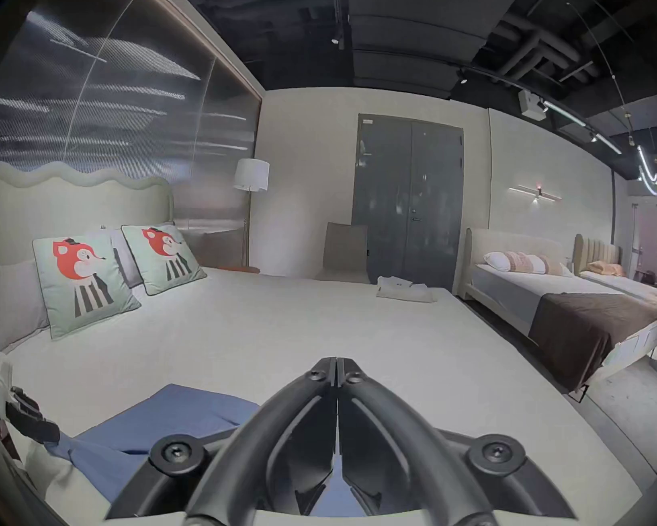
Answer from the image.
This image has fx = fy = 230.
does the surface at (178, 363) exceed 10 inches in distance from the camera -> Yes.
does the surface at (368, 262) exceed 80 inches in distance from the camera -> Yes.
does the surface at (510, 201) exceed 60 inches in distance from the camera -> Yes.
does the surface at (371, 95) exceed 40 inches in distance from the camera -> Yes.
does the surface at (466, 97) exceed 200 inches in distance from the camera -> No.
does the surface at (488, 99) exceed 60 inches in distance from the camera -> Yes.
